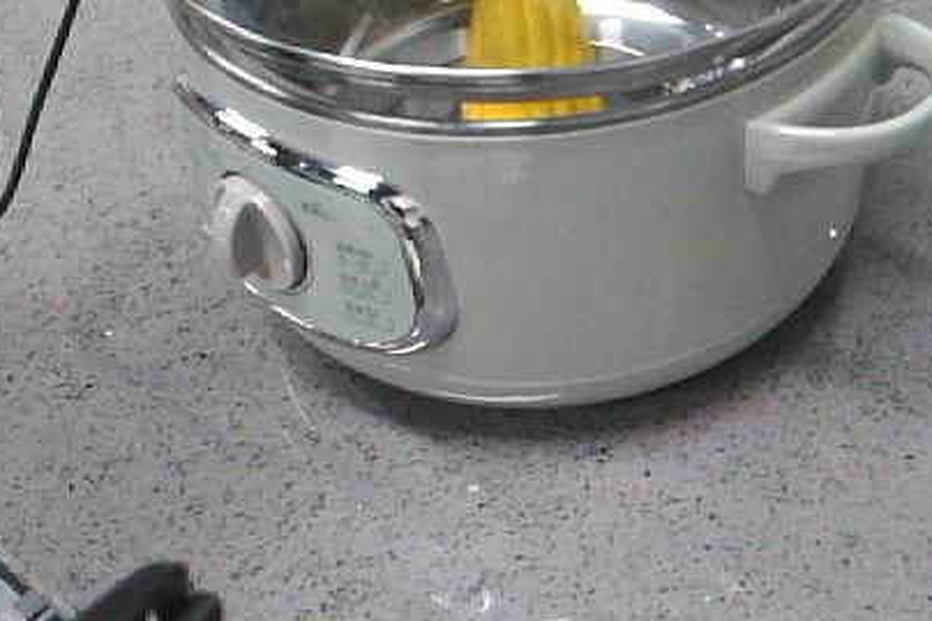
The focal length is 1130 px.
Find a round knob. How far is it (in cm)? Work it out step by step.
Position in the image: (259, 241)
Edges: (217, 184), (289, 287)
Apparent size = sqrt((289 - 217)^2 + (287 - 184)^2) = 126 px
Real size: about 3.8 cm
Distance from the camera = focal length * real size / apparent size = 1130 * 3.8 / 126 = 34.1 cm
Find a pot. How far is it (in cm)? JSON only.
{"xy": [587, 252], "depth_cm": 33.1}
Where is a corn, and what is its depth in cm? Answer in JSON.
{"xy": [524, 15], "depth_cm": 42.2}
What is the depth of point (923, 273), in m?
0.448
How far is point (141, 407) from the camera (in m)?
0.424
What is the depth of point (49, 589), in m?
0.370
